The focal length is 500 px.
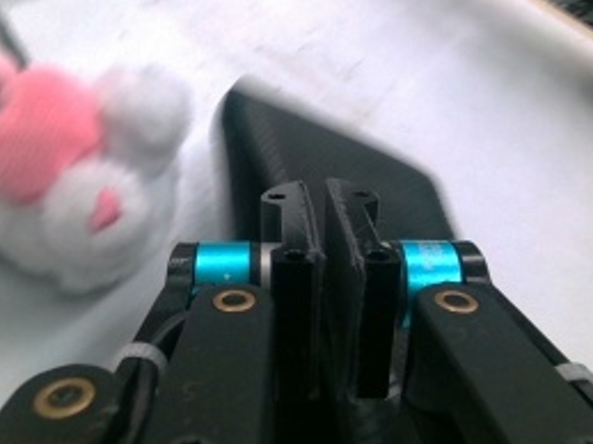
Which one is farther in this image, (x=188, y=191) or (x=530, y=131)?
(x=530, y=131)

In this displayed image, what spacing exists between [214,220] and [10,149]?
0.263ft

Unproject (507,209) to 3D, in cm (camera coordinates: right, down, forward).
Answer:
(10.3, -0.6, 24.8)

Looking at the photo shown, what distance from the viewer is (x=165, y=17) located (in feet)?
0.78

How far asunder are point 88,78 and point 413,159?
0.493 feet

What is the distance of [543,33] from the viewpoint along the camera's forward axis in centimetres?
45.0

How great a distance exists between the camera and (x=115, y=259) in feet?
0.35

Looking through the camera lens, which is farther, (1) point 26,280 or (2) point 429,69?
(2) point 429,69

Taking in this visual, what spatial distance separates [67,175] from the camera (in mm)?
102

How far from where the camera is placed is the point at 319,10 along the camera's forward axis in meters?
0.31

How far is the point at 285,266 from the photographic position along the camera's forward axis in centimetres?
8.4

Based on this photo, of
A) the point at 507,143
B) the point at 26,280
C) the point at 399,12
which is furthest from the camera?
the point at 399,12

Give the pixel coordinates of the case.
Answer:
(323, 156)

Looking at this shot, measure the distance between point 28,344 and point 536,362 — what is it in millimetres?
116

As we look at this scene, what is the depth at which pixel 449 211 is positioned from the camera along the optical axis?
0.23 meters

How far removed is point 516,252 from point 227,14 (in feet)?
0.61

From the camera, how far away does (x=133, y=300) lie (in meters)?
0.14

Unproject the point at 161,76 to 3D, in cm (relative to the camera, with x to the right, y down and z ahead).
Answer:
(-3.2, -3.4, 11.6)
